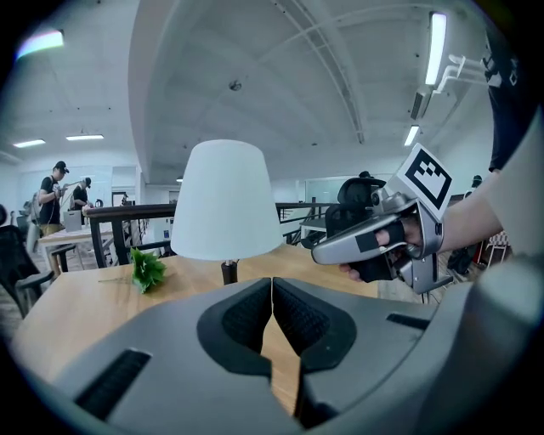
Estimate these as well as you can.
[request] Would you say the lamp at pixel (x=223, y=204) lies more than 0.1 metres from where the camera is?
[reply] yes
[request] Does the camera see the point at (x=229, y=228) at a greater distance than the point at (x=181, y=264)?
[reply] no
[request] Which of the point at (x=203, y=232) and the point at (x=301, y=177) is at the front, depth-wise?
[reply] the point at (x=203, y=232)
